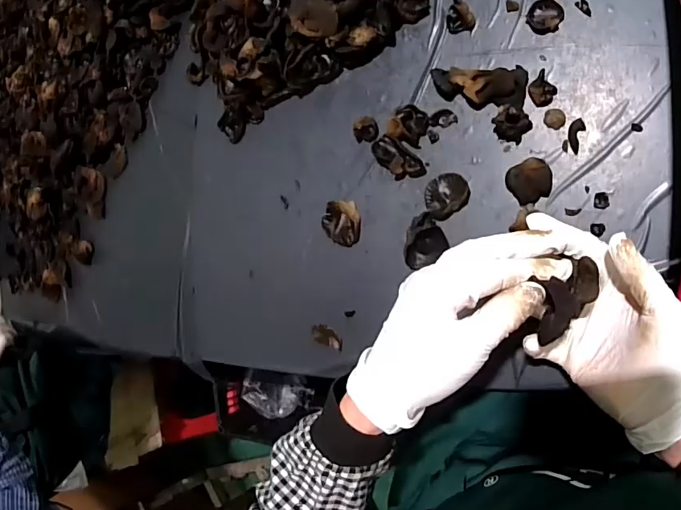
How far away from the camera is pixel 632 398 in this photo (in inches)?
10.18

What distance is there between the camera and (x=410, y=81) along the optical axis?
410 mm

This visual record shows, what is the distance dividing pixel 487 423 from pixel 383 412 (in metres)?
0.187

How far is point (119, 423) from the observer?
35.87 inches

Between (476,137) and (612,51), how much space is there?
0.138 metres

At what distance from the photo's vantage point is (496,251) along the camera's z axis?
11.59 inches

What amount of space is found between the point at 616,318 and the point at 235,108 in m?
0.385

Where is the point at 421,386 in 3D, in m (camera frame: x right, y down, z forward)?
(0.046, 0.077, 0.279)

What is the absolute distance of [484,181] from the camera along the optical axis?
38.2 cm

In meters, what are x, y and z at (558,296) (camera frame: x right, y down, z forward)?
(0.125, 0.025, 0.265)

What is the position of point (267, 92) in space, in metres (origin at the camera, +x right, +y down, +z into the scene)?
(-0.075, -0.156, 0.462)

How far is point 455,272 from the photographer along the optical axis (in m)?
0.289

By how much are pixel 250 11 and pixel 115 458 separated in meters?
0.899

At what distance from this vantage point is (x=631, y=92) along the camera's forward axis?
1.069 feet

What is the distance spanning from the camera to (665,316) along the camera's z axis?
0.242 meters

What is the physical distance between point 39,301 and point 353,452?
613 mm

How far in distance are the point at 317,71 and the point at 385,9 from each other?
3.43 inches

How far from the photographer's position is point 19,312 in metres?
0.716
